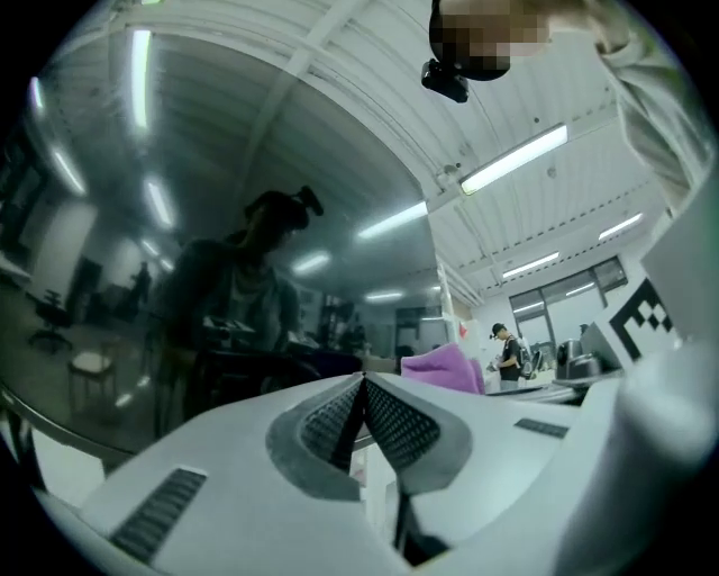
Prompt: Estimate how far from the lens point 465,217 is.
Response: approx. 2.0 metres

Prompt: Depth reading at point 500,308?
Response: approx. 3.3 metres

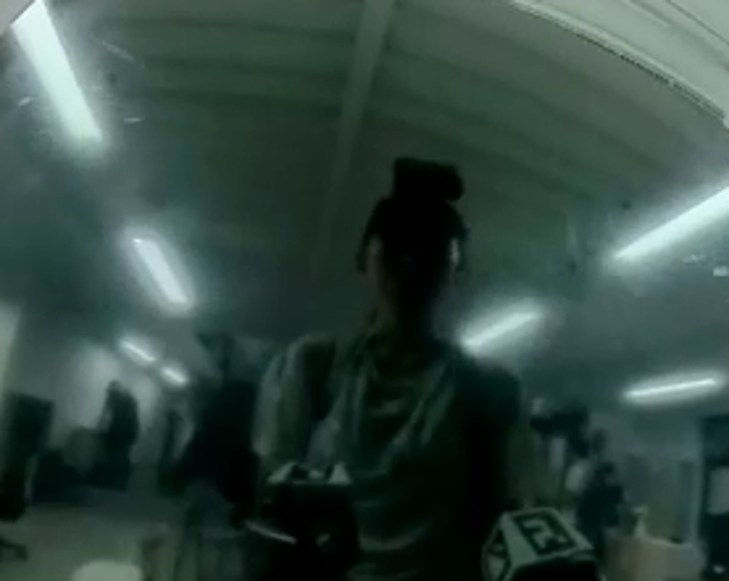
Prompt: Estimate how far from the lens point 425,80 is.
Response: approx. 1.6 metres

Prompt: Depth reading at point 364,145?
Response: approx. 1.9 metres

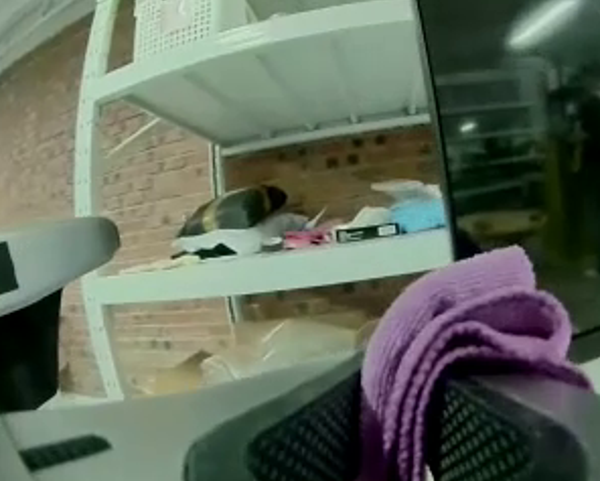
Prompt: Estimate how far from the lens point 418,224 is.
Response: approx. 0.6 metres

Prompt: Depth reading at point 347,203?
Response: approx. 1.1 metres

